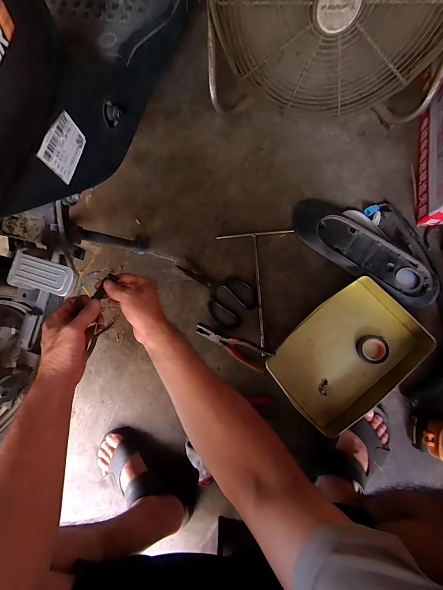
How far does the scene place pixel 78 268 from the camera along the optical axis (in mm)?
724

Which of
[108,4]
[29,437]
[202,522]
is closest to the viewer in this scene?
[29,437]

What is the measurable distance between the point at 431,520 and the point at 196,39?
1.152m

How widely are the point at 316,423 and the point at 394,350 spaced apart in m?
0.254

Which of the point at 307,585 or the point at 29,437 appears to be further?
the point at 29,437

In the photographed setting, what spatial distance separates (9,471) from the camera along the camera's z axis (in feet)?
0.852

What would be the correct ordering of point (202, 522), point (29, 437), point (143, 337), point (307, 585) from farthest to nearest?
1. point (202, 522)
2. point (143, 337)
3. point (29, 437)
4. point (307, 585)

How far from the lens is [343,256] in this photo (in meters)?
0.595

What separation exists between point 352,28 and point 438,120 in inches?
12.29

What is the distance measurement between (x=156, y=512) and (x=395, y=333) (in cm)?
64.3

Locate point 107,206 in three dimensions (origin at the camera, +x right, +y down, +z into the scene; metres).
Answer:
(-0.320, -0.247, 0.728)

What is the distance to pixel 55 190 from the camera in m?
0.376

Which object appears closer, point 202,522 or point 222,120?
point 202,522

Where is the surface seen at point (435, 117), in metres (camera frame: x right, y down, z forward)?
(0.504, -0.418, 0.614)

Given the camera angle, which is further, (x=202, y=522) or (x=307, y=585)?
(x=202, y=522)

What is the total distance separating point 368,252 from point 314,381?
1.073 feet

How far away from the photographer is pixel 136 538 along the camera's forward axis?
0.458 meters

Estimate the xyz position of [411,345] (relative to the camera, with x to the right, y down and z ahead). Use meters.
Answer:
(0.428, 0.114, 0.587)

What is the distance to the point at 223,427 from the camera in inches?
12.26

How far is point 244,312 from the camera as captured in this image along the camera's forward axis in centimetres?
64.1

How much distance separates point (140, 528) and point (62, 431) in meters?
0.299

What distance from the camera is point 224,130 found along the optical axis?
72.4cm

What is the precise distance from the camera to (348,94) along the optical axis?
1.853 ft
